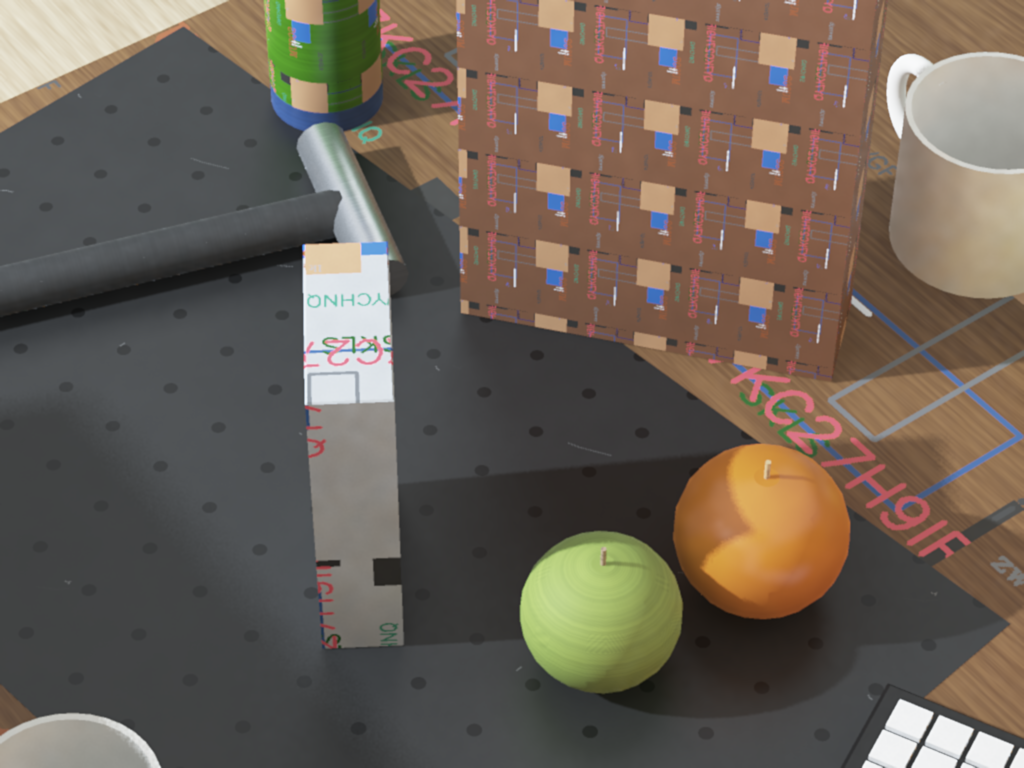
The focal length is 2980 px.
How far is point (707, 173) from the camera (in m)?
1.40
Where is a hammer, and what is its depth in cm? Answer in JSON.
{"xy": [218, 236], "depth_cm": 151.9}
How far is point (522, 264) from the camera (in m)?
1.48
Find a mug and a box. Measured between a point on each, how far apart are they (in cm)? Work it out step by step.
Mug: at (947, 196), depth ≈ 148.2 cm
Box: at (352, 443), depth ≈ 126.4 cm
Offset across the image ≈ 30.8 cm
Depth offset = 148.2 - 126.4 = 21.8 cm
Total distance = sqrt(offset across the image^2 + depth offset^2) = sqrt(30.8^2 + 21.8^2) = 37.7 cm
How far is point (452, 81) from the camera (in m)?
1.64
